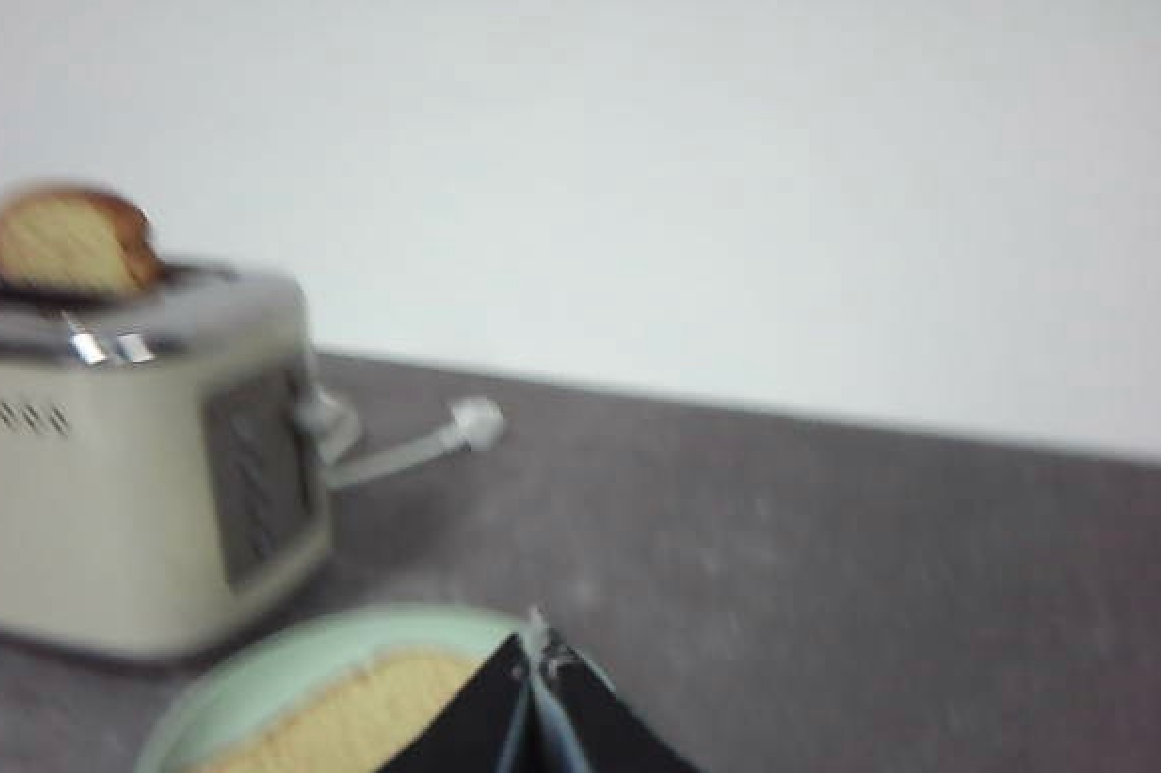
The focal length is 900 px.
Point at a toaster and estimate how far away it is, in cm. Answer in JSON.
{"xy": [101, 474], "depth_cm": 38.9}
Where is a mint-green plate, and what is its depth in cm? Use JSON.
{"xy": [234, 699], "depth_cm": 41.3}
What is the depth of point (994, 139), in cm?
64.2
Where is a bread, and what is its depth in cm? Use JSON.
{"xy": [69, 240], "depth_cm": 44.6}
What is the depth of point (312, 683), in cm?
42.7
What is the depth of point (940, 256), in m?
0.687
